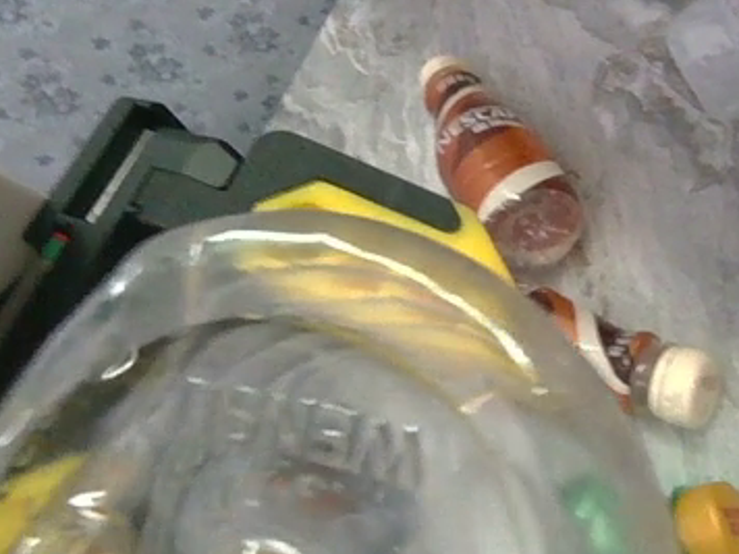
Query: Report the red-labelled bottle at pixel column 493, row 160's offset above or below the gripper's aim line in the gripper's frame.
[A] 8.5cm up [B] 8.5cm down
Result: B
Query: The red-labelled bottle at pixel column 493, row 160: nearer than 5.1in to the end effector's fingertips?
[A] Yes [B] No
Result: B
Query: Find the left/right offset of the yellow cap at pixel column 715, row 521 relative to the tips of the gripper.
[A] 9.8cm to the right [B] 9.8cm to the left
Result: A
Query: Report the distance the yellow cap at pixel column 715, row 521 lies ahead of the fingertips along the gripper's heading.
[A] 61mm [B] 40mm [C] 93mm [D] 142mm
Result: D
